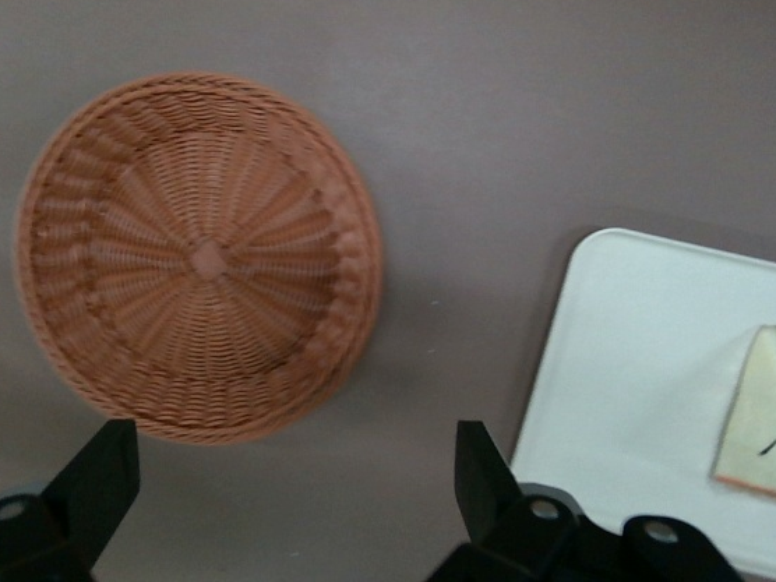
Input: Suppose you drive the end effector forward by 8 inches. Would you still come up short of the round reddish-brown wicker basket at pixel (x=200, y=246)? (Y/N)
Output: Y.
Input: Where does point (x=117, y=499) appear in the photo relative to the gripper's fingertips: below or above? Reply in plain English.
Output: Point (x=117, y=499) appears below the gripper's fingertips in the photo.
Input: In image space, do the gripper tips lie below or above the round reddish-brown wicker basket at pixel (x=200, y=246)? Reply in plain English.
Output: The gripper tips appear below the round reddish-brown wicker basket at pixel (x=200, y=246) in the picture.
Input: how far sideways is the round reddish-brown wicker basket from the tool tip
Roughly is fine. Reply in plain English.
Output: 4 inches left to line up with the round reddish-brown wicker basket.
